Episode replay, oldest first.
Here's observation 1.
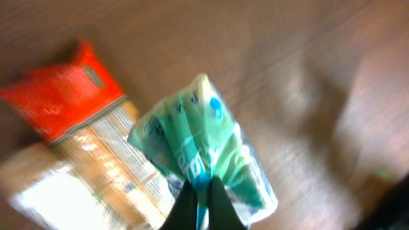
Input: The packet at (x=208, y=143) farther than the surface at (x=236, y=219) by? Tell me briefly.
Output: Something like 0.029 m.
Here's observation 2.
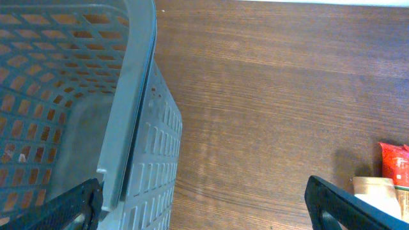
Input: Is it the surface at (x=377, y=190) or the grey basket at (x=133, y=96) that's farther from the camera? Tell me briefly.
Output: Farther: the surface at (x=377, y=190)
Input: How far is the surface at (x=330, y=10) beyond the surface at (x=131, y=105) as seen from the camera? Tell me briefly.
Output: Roughly 0.300 m.
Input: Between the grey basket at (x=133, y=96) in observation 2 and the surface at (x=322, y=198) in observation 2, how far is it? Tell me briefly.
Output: ~0.106 m
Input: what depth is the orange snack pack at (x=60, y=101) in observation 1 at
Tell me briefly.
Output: 0.186 m.
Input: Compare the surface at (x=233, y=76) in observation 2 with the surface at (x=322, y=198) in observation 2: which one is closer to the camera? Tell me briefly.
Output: The surface at (x=322, y=198) in observation 2 is closer.
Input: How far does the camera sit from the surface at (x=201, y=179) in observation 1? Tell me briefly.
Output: Looks like 0.087 m.
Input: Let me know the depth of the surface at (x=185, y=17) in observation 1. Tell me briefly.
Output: Roughly 0.244 m from the viewpoint.
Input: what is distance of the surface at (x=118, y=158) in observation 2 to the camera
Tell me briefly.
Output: It's 0.115 m away.
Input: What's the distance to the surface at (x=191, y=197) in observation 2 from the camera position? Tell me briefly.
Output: I'd say 0.373 m.
